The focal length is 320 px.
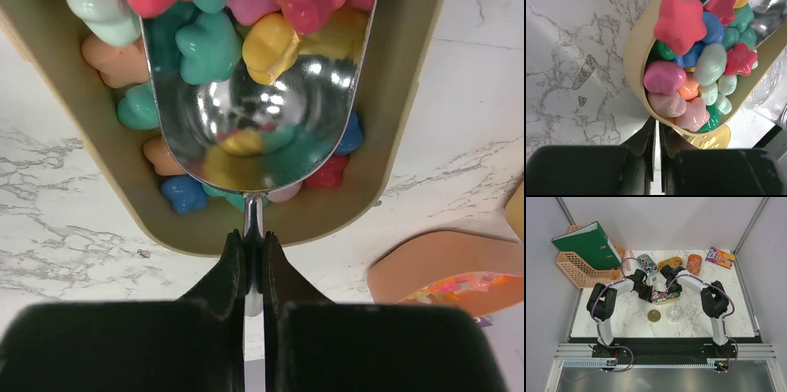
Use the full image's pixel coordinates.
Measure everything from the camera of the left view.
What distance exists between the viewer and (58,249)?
201 millimetres

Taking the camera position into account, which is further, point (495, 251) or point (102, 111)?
point (495, 251)

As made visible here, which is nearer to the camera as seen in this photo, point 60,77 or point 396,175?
point 60,77

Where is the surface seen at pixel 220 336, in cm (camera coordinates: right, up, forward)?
(-0.6, -2.0, 4.5)

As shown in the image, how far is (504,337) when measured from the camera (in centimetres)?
45.7

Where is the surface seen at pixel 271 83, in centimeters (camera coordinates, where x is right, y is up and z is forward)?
(0.4, 3.5, 10.0)

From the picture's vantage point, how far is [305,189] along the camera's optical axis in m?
0.161

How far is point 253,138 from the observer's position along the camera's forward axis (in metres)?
0.109

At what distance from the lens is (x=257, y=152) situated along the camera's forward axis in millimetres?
112

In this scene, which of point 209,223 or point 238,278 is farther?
point 209,223

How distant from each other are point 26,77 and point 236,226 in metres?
0.104

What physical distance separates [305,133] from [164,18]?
53 mm

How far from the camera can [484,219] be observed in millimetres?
271

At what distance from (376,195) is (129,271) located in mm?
187

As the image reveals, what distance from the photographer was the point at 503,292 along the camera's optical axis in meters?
0.352

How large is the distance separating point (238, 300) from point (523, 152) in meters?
0.226

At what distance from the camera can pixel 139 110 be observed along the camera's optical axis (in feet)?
0.345
